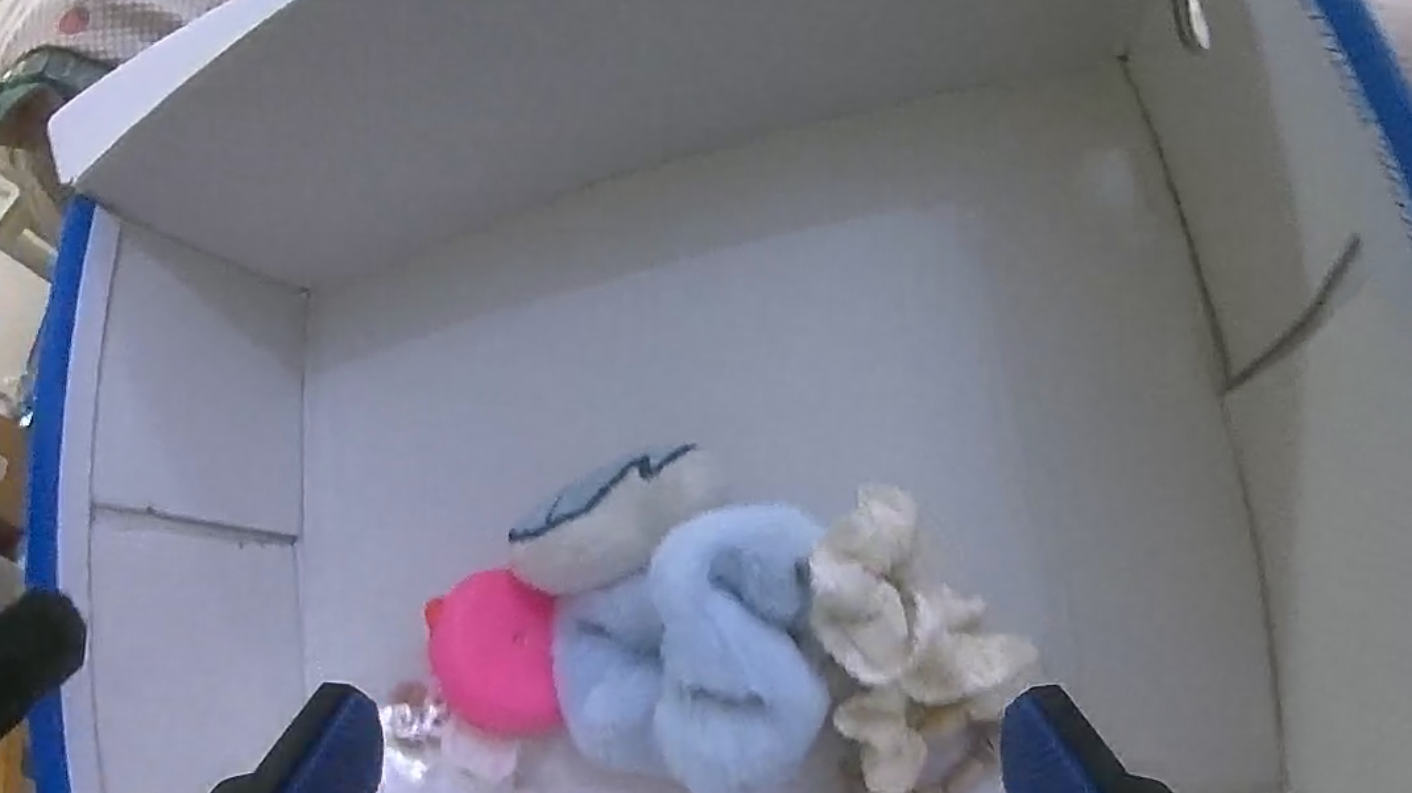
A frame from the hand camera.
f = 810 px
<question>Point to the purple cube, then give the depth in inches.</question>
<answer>no purple cube in view</answer>
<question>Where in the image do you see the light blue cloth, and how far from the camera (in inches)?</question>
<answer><724, 660>, 6 inches</answer>
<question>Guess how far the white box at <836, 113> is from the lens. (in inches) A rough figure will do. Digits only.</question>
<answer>9</answer>
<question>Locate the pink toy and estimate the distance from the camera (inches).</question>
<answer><500, 654>, 8 inches</answer>
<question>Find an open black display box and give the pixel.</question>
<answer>no open black display box in this image</answer>
